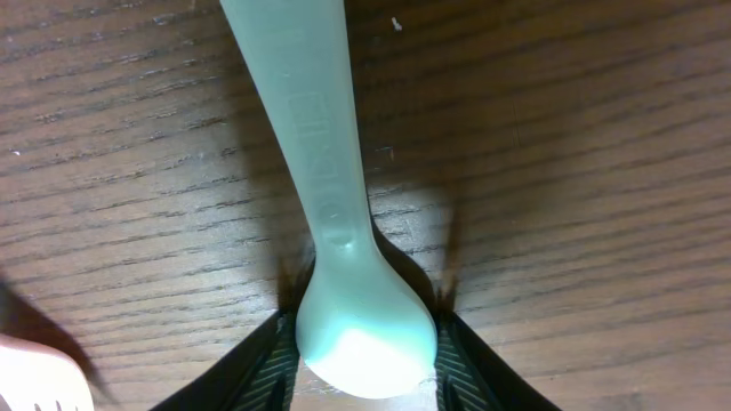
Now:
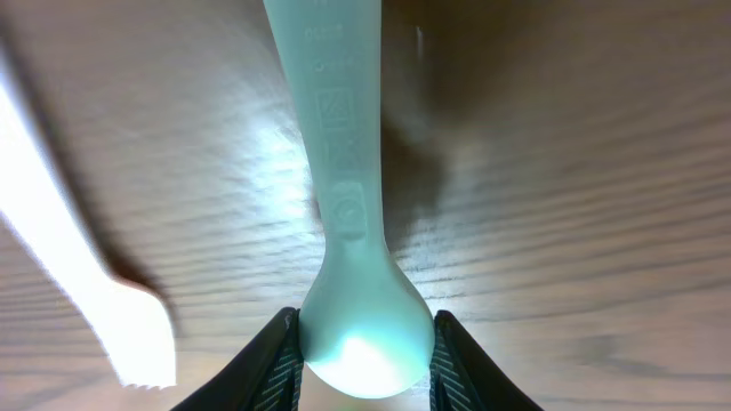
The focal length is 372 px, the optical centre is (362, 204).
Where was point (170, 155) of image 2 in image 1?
[71, 179]
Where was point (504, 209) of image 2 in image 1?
[513, 245]
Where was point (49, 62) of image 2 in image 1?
out of view
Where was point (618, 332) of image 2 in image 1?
[649, 390]
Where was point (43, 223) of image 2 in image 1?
out of view
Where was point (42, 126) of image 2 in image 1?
out of view
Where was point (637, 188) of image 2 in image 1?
[682, 217]
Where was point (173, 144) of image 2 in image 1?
[73, 163]
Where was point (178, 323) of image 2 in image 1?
[105, 391]
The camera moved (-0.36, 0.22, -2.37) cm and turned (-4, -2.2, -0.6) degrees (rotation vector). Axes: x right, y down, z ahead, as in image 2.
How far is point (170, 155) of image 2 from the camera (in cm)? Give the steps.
Match in image 1: (71, 179)
Lens distortion: small
With the camera's turn undone = (71, 179) rotated by (4, 2.2, 0.6) degrees = (92, 151)
Parallax in x = 92 - 170 = -78 px
Pixels from centre = 92 - 362 = -270 px
Depth = (focal length × move right - pixels from centre × move ahead) / parallax = (372 × (-0.36) - (-270) × (-2.37)) / (-78) = (-133.92 - 639.9) / (-78) = -773.82 / (-78) = 9.9 cm
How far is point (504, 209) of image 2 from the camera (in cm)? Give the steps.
Match in image 1: (513, 245)
Lens distortion: small
With the camera's turn undone = (513, 245) rotated by (4, 2.2, 0.6) degrees = (529, 221)
Parallax in x = 529 - 504 = 25 px
Pixels from centre = 529 - 362 = 167 px
Depth = (focal length × move right - pixels from centre × move ahead) / parallax = (372 × (-0.36) - 167 × (-2.37)) / 25 = (-133.92 - (-395.79)) / 25 = 261.87 / 25 = 10.5 cm
